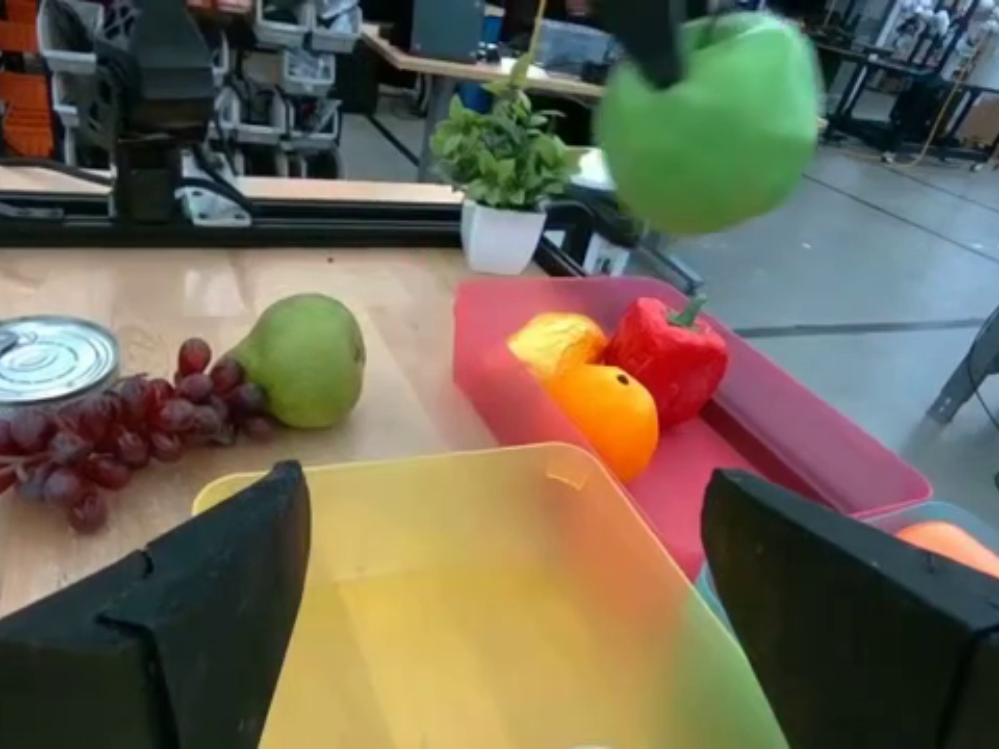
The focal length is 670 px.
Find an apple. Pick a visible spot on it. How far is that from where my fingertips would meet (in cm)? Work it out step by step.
Where the fingertips would meet: at (504, 491), depth: about 10.9 cm
Apple: at (710, 119), depth: about 23.0 cm
Ahead = object depth - fingertip depth = 23.0 - 10.9 = 12.1 cm
Right of the fingertips: about 8.3 cm
Down from the fingertips: about -10.7 cm
Straight-line distance = sqrt(ahead^2 + right^2 + down^2) = sqrt(12.1^2 + 8.3^2 + (-10.7)^2) = 18.2 cm
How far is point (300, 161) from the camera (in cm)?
219.4
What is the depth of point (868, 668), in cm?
6.9
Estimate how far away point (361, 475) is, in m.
0.306
